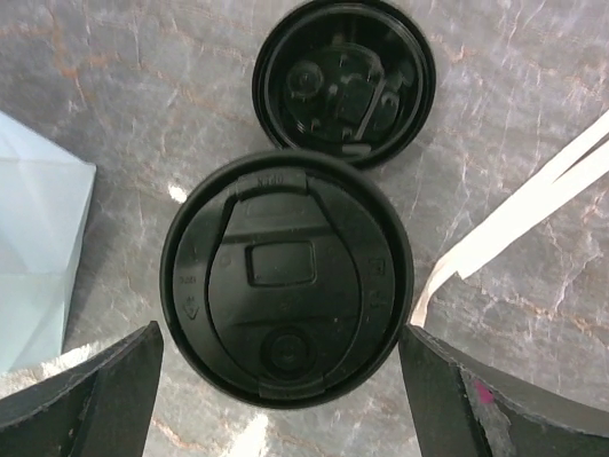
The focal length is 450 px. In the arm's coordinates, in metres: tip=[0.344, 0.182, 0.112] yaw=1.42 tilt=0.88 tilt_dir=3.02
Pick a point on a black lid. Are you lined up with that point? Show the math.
Black lid: at (286, 264)
Going straight down, the gripper lands at: (280, 338)
Offset right in the picture ~ 0.001 m
Offset up in the picture ~ 0.023 m
Picture right, in the arm's axes = (cos(yaw), sin(yaw)) = (cos(1.42), sin(1.42)) = (0.150, 0.989)
Picture up, in the arm's axes = (-sin(yaw), cos(yaw)) = (-0.989, 0.150)
Move = offset right * picture right + offset up * picture up = 0.001 * (0.150, 0.989) + 0.023 * (-0.989, 0.150) = (-0.023, 0.004) m
Goal = tip + move = (0.344, 0.182) + (-0.023, 0.004) = (0.321, 0.186) m
Distance to move = sqrt((-0.023)**2 + 0.004**2) = 0.023 m
Lined up (within 0.02 m)? 0.023 >= 0.02, so no
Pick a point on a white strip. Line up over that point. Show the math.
White strip: at (498, 231)
Going straight down, the gripper lands at: (280, 338)
Offset right in the picture ~ 0.113 m
Offset up in the picture ~ 0.044 m
Picture right, in the arm's axes = (cos(yaw), sin(yaw)) = (cos(1.42), sin(1.42)) = (0.150, 0.989)
Picture up, in the arm's axes = (-sin(yaw), cos(yaw)) = (-0.989, 0.150)
Move = offset right * picture right + offset up * picture up = 0.113 * (0.150, 0.989) + 0.044 * (-0.989, 0.150) = (-0.027, 0.118) m
Goal = tip + move = (0.344, 0.182) + (-0.027, 0.118) = (0.317, 0.300) m
Distance to move = sqrt((-0.027)**2 + 0.118**2) = 0.121 m
Lined up before moving (within 0.02 m)? 0.121 >= 0.02, so no
